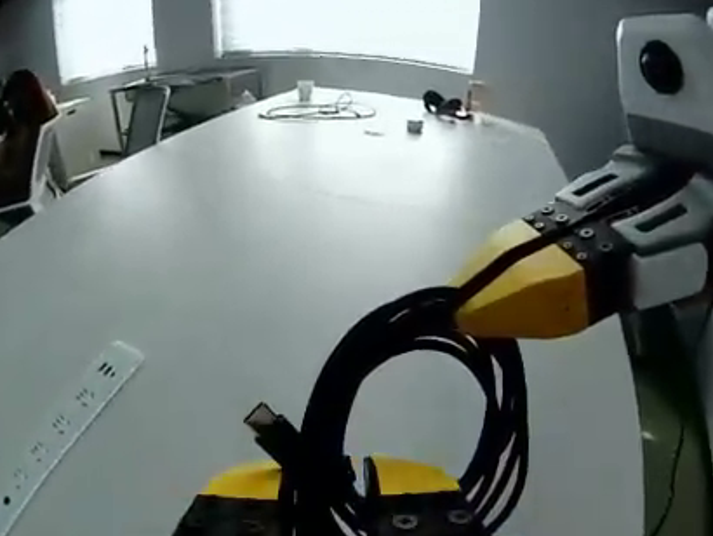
In the real scene, the spot at (x=221, y=82) and the spot at (x=613, y=206) are separated by 2300 mm, point to point.
Comparing the spot at (x=459, y=254) and the spot at (x=406, y=84), the smaller distance from the camera belongs to the spot at (x=459, y=254).
The vector from the spot at (x=157, y=148) to the spot at (x=569, y=258) has a length of 1087 mm.
Between the spot at (x=613, y=206) and the spot at (x=202, y=357), the one closer to the camera is the spot at (x=613, y=206).
From the viewpoint of this photo, the spot at (x=221, y=82) is 1922 mm away.
